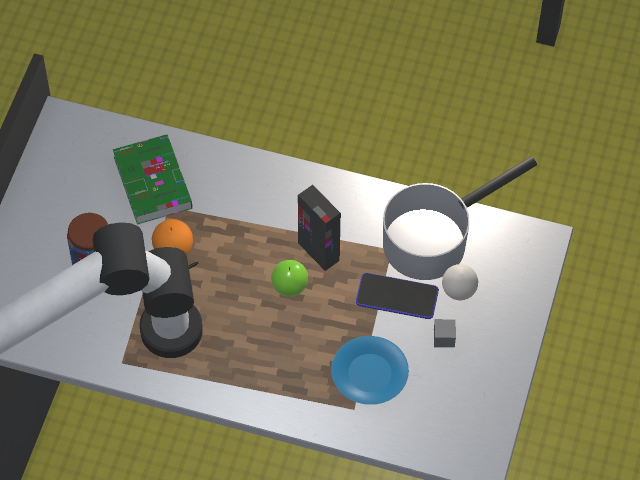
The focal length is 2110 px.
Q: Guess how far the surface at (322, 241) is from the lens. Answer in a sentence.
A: It's roughly 13.5ft from the lens.
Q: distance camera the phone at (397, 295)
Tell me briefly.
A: Around 13.6ft.
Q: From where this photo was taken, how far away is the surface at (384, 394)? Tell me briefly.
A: 13.2ft or so.
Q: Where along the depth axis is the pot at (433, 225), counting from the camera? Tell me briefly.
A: Roughly 13.9ft.
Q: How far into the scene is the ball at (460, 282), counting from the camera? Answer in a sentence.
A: The depth is 13.5ft.
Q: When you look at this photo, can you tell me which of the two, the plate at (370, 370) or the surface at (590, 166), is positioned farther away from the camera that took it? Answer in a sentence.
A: The surface at (590, 166) is farther.
